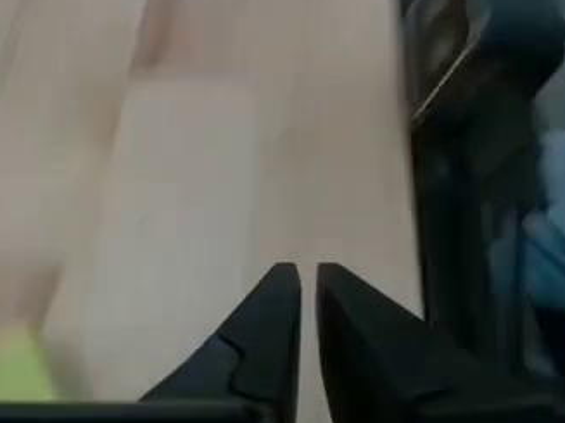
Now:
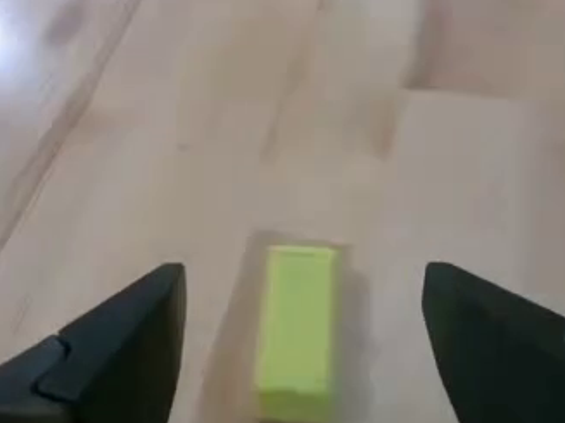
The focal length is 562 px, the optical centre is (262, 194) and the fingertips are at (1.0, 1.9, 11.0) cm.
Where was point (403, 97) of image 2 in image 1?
[131, 82]
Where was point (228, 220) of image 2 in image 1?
out of view
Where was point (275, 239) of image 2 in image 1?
out of view
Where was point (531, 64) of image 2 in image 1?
[263, 45]
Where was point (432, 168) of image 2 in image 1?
[159, 165]
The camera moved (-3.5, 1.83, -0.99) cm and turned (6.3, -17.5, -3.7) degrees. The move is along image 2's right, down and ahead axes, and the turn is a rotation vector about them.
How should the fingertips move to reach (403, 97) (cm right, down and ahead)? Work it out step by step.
Same point in image 1: (131, 82)
Lens distortion: small
With the camera's turn undone = (131, 82) rotated by (-6.3, 17.5, 3.7) degrees = (311, 145)
Shift in x = 311 − 403 = -92 px
Pixels from centre = 311 − 262 = 49 px
Depth = (focal length × move right − pixels from centre × move ahead) / shift = (562 × (-3.5) − 49 × (-0.99)) / (-92) = (-1967 − (-48.51)) / (-92) = -1918.49 / (-92) = 20.9 cm
Right of the camera = (x − centre x) × depth / focal length = (403 − 262) × 20.9 / 562 = 5.2 cm
Down from the camera = (y − centre y) × depth / focal length = (97 − 194) × 20.9 / 562 = -3.6 cm
Offset = (right, down, depth) − fingertips = (5.2, -3.6, 20.9) − (1.0, 1.9, 11.0) = (4.2, -5.5, 9.9) cm
Would closing now pinch that exact spot? no
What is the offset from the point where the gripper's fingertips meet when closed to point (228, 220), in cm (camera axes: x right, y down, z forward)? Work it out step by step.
Same point in image 1: out of view, so can't triangulate
Depth by eye ≈ 18.6 cm
Right of the camera = (x − centre x) × depth / focal length = (228 − 262) × 18.6 / 562 = -1.1 cm
Down from the camera = (y − centre y) × depth / focal length = (220 − 194) × 18.6 / 562 = 0.9 cm
Offset = (right, down, depth) − fingertips = (-1.1, 0.9, 18.6) − (1.0, 1.9, 11.0) = (-2.1, -1.0, 7.6) cm
Would closing now pinch that exact spot? no
